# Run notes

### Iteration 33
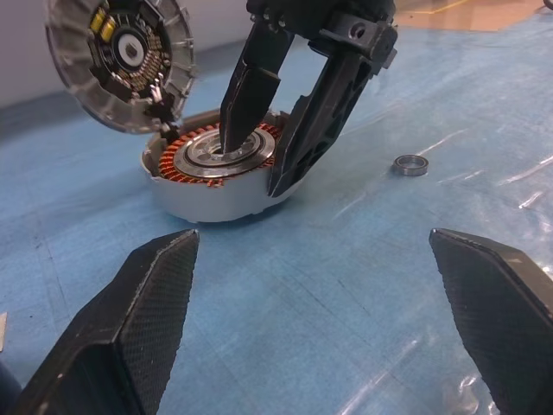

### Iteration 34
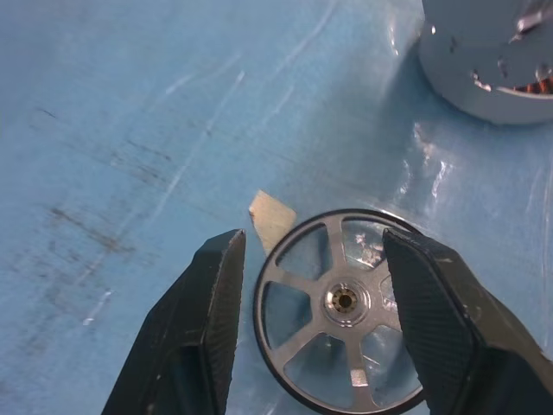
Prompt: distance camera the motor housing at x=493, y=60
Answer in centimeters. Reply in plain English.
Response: That's 14.0 cm.

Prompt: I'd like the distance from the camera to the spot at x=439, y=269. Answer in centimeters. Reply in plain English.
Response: Approximately 7.3 cm.

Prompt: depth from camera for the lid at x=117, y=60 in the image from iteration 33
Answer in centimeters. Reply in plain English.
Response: Looks like 19.5 cm.

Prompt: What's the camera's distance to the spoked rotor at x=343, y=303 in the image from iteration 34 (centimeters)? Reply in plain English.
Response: Maybe 15.9 cm.

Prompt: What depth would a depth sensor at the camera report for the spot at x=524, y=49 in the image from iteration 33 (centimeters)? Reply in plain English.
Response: Its depth is about 38.0 cm.

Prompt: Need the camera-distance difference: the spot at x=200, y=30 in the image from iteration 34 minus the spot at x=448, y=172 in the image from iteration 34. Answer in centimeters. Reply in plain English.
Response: by 4.1 cm

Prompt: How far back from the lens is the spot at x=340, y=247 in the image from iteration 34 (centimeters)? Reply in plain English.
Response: It's roughly 16.7 cm from the lens.

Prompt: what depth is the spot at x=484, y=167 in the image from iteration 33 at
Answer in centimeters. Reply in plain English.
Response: 20.1 cm, roughly.

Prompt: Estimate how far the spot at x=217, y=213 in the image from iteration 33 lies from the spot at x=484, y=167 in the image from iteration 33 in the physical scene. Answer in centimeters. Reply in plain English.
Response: Best guess: 15.9 cm.

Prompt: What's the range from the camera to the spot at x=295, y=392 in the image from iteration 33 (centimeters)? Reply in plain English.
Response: It's roughly 11.3 cm from the lens.

